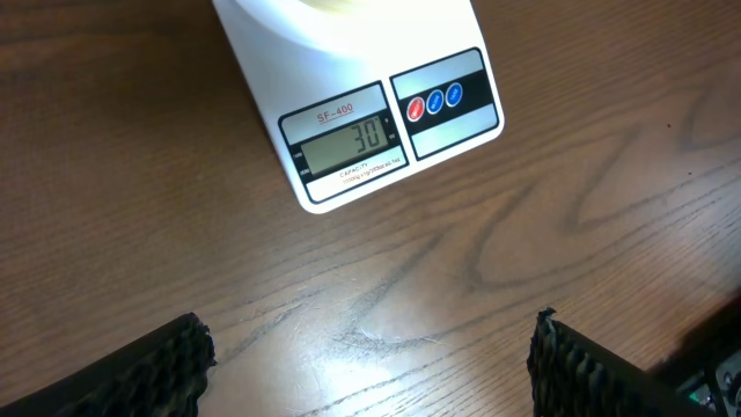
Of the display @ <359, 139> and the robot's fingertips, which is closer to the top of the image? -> the display @ <359, 139>
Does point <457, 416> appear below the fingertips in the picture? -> yes
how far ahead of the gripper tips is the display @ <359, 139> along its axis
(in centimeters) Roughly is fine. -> 15 cm
